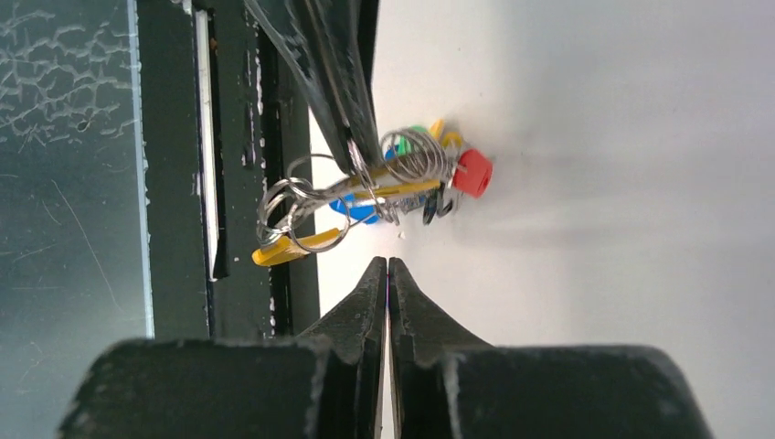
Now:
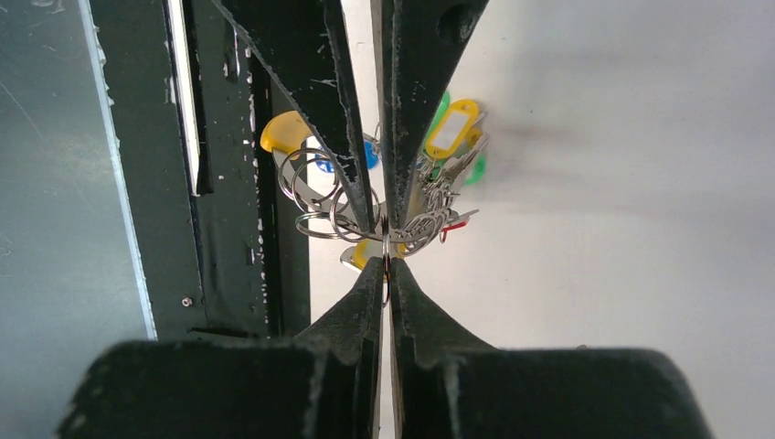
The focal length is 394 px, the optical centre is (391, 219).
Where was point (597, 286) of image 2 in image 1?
[647, 334]
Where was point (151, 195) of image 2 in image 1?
[172, 285]
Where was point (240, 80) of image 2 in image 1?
[255, 167]
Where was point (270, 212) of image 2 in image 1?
[284, 294]
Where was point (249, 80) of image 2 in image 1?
[262, 166]
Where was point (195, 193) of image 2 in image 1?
[211, 278]
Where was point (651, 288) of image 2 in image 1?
[715, 329]
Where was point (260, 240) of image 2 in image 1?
[272, 322]
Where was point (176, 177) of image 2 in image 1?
[196, 264]
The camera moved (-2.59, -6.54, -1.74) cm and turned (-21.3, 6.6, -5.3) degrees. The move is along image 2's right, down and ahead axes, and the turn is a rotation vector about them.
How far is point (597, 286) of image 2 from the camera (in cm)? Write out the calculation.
Match in image 1: (647, 334)
Lens distortion: small
With the camera's turn undone = (647, 334) rotated by (21.3, -6.6, 5.3) degrees = (573, 201)
Disparity in y = 201 - 286 = -85 px
Pixels from centre = 201 - 219 = -18 px
Depth = (focal length * move down - pixels from centre * move ahead) / disparity = (394 * (-6.54) - (-18) * (-1.74)) / (-85) = (-2576.76 - 31.32) / (-85) = -2608.08 / (-85) = 30.7 cm
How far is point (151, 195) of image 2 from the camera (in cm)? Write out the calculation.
Match in image 1: (172, 285)
Lens distortion: small
With the camera's turn undone = (172, 285) rotated by (21.3, -6.6, 5.3) degrees = (105, 111)
Disparity in y = 111 - 195 = -84 px
Pixels from centre = 111 - 219 = -108 px
Depth = (focal length * move down - pixels from centre * move ahead) / disparity = (394 * (-6.54) - (-108) * (-1.74)) / (-84) = (-2576.76 - 187.92) / (-84) = -2764.68 / (-84) = 32.9 cm
